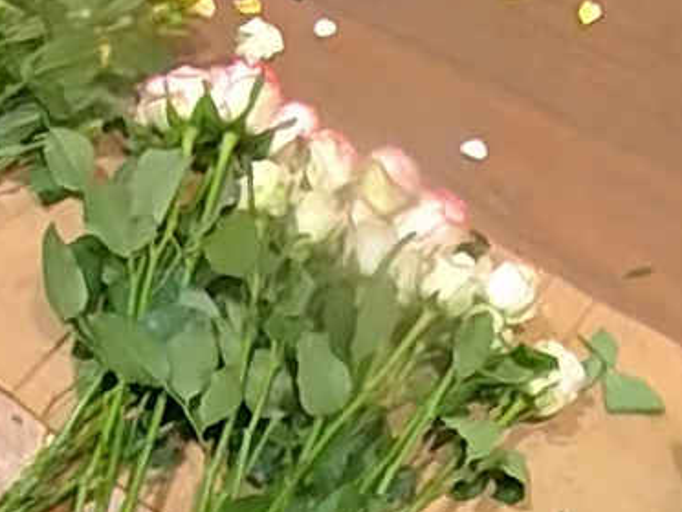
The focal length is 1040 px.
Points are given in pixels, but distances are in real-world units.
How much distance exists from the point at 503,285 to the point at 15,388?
344 mm

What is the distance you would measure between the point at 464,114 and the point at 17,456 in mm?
434

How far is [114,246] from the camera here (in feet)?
2.379

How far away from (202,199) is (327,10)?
0.252 metres

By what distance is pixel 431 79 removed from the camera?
87.8 cm

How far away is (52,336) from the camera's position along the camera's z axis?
28.72 inches

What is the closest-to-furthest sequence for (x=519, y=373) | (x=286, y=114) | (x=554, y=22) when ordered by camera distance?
(x=519, y=373) < (x=286, y=114) < (x=554, y=22)

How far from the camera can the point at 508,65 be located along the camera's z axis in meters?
0.884

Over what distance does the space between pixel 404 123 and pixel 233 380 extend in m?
0.284

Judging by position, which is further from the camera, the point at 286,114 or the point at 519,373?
the point at 286,114

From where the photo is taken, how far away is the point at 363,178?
0.744 metres

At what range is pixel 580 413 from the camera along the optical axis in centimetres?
69.1

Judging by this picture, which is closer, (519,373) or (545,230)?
(519,373)

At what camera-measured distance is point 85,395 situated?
0.683 m

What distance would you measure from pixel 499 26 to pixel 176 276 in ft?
1.249

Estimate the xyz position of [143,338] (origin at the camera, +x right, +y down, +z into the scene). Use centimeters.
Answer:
(-12.6, 5.3, 65.6)

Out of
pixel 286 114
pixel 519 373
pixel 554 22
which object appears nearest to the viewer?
pixel 519 373

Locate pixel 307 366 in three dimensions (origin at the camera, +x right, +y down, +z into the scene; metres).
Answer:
(-0.021, 0.067, 0.630)

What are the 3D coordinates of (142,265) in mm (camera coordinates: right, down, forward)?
(-139, 7, 721)

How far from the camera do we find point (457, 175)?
0.805m

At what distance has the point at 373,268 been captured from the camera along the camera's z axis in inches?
26.79

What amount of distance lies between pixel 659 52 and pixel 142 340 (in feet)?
1.655

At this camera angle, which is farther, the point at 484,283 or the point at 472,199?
the point at 472,199
